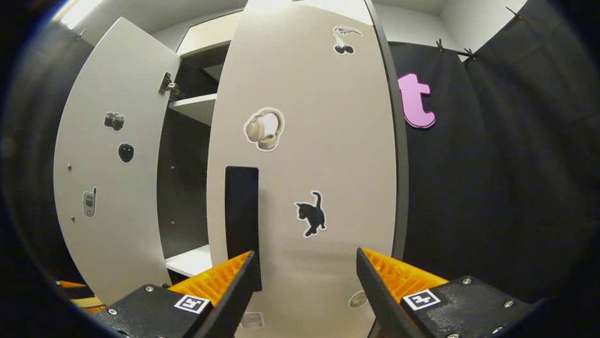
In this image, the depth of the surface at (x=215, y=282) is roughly 10 cm.
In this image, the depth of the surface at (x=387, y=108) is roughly 29 cm.
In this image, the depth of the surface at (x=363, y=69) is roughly 29 cm.
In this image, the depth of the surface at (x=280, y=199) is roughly 27 cm.
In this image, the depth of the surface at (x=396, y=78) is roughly 29 cm.
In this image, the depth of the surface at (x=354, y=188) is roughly 28 cm.
